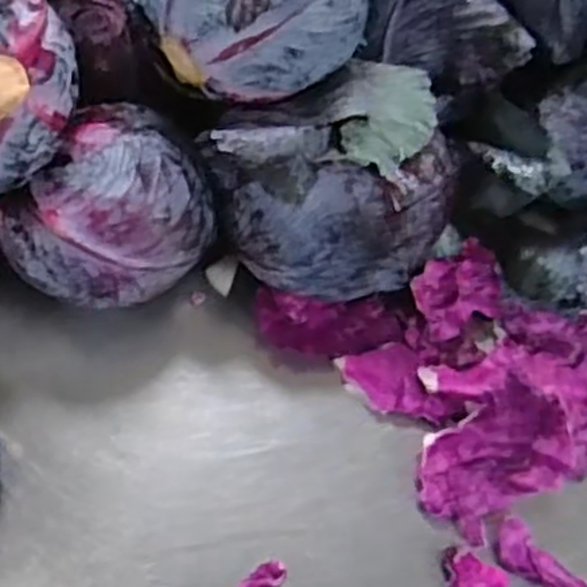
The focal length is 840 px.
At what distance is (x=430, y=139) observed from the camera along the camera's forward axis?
0.471 m

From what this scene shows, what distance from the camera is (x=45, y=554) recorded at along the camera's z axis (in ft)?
1.628

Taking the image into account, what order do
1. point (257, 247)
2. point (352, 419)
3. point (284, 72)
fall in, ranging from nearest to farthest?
point (284, 72)
point (257, 247)
point (352, 419)

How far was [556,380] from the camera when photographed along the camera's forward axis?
20.86 inches

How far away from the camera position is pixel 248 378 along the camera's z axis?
21.42 inches

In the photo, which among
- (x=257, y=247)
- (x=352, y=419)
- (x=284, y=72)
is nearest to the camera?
(x=284, y=72)

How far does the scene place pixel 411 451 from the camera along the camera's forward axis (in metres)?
0.544

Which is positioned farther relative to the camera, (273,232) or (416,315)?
(416,315)

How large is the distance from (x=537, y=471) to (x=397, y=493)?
8.4 cm

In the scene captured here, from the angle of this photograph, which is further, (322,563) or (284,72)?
(322,563)

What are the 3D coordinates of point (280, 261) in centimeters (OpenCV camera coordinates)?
(-0.9, -1.8, 48.6)

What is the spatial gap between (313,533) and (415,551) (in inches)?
2.49

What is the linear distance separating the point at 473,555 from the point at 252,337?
191 millimetres

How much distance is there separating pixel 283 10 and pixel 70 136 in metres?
0.135

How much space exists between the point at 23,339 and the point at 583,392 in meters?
0.363

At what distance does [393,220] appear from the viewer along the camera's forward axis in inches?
18.47

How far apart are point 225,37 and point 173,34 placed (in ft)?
0.091

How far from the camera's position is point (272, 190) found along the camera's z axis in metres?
0.461

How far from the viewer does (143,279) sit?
18.58 inches

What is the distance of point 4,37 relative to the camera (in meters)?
0.378

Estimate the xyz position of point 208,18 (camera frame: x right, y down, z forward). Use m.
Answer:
(-0.044, -0.137, 0.414)

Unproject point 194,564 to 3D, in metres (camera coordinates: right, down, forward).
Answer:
(-0.061, 0.164, 0.505)
